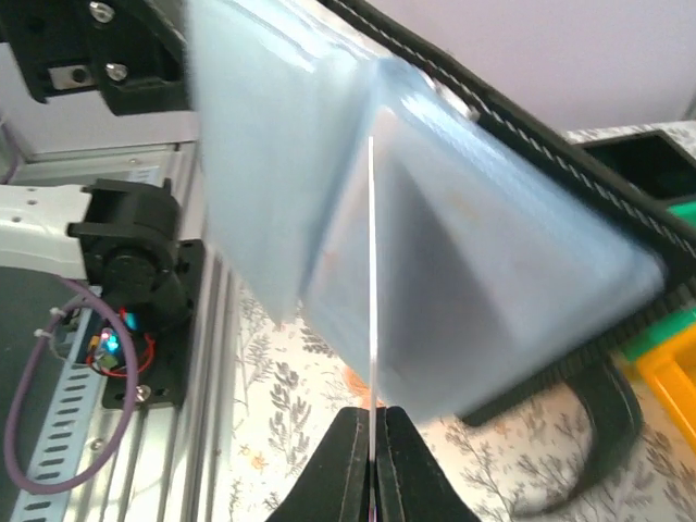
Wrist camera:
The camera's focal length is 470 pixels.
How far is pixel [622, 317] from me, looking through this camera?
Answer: Looks like 8.9 cm.
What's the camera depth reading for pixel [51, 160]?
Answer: Somewhere near 67.4 cm.
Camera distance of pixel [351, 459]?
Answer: 6.9 cm, roughly.
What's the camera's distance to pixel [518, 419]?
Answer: Depth: 39.2 cm.
